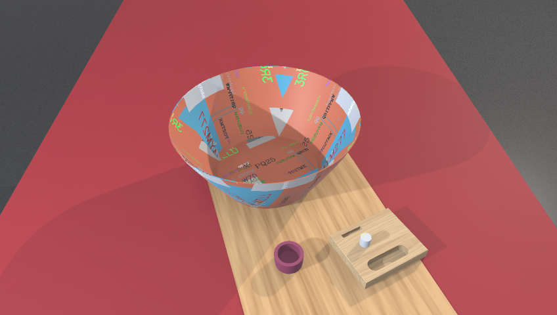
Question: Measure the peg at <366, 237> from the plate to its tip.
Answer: about 0.5 inches

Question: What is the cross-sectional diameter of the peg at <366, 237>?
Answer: about 0.5 inches

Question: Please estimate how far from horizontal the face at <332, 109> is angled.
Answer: about 64°

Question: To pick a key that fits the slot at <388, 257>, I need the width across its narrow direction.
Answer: about 0.6 inches

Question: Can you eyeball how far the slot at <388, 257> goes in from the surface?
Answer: about 0.4 inches

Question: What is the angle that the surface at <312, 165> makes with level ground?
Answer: about 0°

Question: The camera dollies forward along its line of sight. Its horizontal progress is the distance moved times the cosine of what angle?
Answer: about 43°

